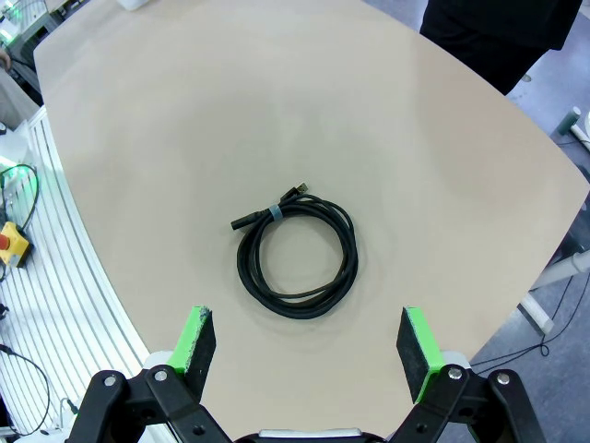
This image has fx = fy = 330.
1. Estimate the distance between the camera and the spot at pixel <364, 76>. (in inches) Leave out the unit.
17.3
2. Which one is less deep in the scene, the spot at pixel <73, 41> or the spot at pixel <220, 333>?
spot at pixel <220, 333>
3. From where this photo was taken, how far away is the spot at pixel <152, 173> (inches)? Leave out the unit.
17.0
4. Where along the depth axis is the spot at pixel <177, 62>, counting from the camera (inches)? Leave out the unit.
19.7
5. Please report the distance between the lens and the spot at pixel <348, 340>. (in inches) Leave out the unit.
13.1
6. How far away from the viewer does the spot at pixel <495, 235> sit (inches)? Leave out the unit.
13.6
7. Calculate the distance from the spot at pixel <220, 333> to the spot at pixel <177, 62>. (in inches) Leave out the unit.
17.6
